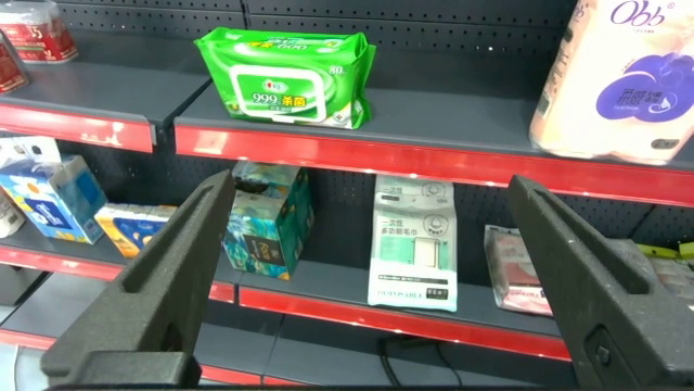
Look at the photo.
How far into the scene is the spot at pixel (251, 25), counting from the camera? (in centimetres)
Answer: It's about 63.5 cm away.
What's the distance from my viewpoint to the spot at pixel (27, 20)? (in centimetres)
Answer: Depth: 53.4 cm.
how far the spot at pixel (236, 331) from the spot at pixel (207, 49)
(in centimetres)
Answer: Estimated: 77.6 cm.
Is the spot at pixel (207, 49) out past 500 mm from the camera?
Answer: No
